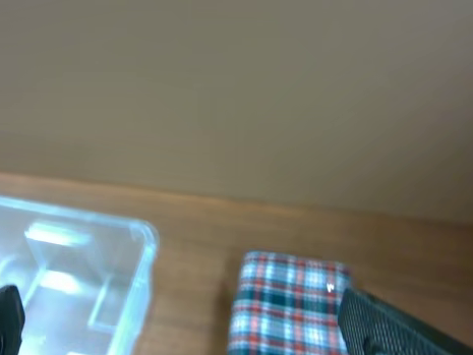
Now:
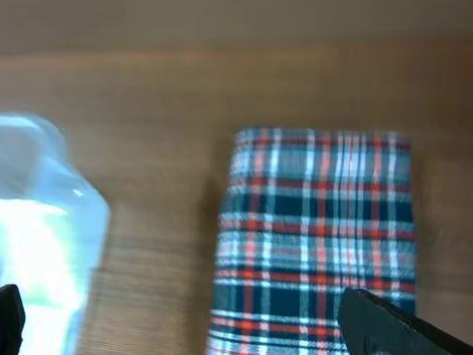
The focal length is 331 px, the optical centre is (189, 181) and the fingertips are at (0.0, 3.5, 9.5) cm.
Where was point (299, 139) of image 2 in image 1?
[284, 260]
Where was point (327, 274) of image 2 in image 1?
[301, 345]
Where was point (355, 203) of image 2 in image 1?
[317, 303]
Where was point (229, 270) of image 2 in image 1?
[239, 338]
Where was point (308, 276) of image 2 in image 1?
[289, 346]
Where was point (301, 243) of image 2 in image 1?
[285, 323]
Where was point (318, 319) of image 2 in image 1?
out of view
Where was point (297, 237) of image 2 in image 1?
[282, 320]
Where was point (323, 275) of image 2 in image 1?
[299, 346]
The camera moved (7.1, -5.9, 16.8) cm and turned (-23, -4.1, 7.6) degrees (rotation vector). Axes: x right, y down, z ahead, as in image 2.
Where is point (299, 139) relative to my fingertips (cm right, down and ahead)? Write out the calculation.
Same point in image 1: (284, 260)
Lens distortion: small
With the camera's turn undone = (284, 260) rotated by (23, 4.1, -7.6) degrees = (311, 111)
Disparity in y = 111 - 139 = -28 px
Pixels from centre = 111 - 181 = -70 px
Depth = (focal length * move down - pixels from centre * move ahead) / disparity = (331 * (-5.9) - (-70) * 16.8) / (-28) = (-1952.9 - (-1176)) / (-28) = -776.9 / (-28) = 27.7 cm
Right of the camera = (x - centre x) * depth / focal length = (299 - 189) * 27.7 / 331 = 9.2 cm
Down from the camera = (y - centre y) * depth / focal length = (139 - 181) * 27.7 / 331 = -3.5 cm
From the fingertips = (right, down, depth) - fingertips = (9.2, -3.5, 27.7) - (0.0, 3.5, 9.5) = (9.2, -7.0, 18.2) cm
Between the fingers? no
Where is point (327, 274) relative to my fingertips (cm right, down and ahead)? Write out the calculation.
Same point in image 1: (301, 345)
Lens distortion: small
With the camera's turn undone = (301, 345) rotated by (23, 4.1, -7.6) degrees = (327, 187)
Disparity in y = 187 - 274 = -87 px
Pixels from centre = 187 - 181 = 6 px
Depth = (focal length * move down - pixels from centre * move ahead) / disparity = (331 * (-5.9) - 6 * 16.8) / (-87) = (-1952.9 - 100.8) / (-87) = -2053.7 / (-87) = 23.6 cm
Right of the camera = (x - centre x) * depth / focal length = (327 - 189) * 23.6 / 331 = 9.8 cm
Down from the camera = (y - centre y) * depth / focal length = (274 - 181) * 23.6 / 331 = 6.6 cm
From the fingertips = (right, down, depth) - fingertips = (9.8, 6.6, 23.6) - (0.0, 3.5, 9.5) = (9.8, 3.1, 14.1) cm
Between the fingers? no
